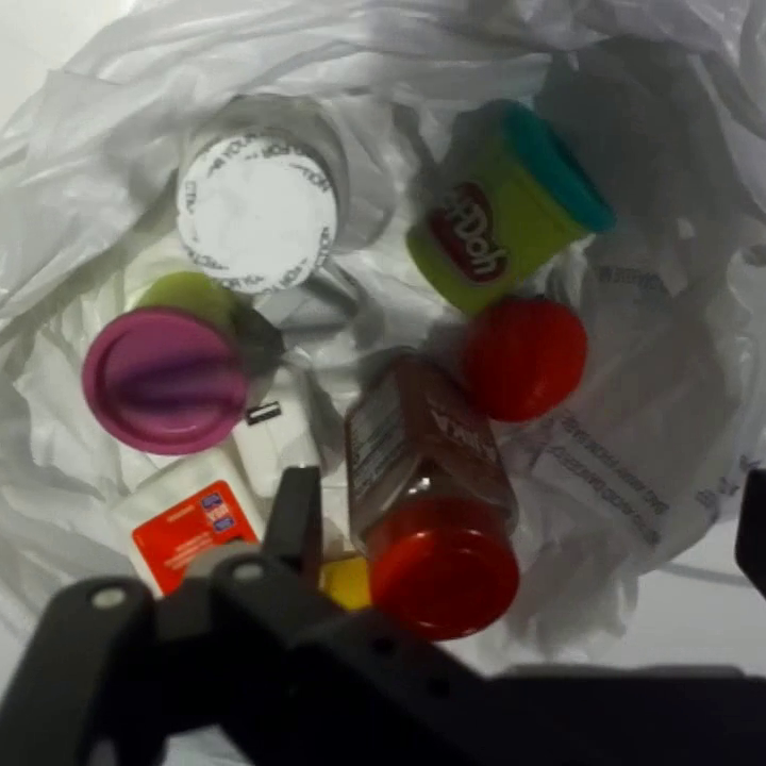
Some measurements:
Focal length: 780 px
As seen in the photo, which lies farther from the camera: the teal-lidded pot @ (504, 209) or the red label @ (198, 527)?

The red label, I'd say.

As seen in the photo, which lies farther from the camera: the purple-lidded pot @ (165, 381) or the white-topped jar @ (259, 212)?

The purple-lidded pot, I'd say.

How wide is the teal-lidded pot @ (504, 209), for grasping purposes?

That'd be about 5.8 cm.

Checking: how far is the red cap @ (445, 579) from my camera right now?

It's 22.2 cm away.

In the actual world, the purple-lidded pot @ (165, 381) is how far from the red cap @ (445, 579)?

About 10.7 cm, straight-line.

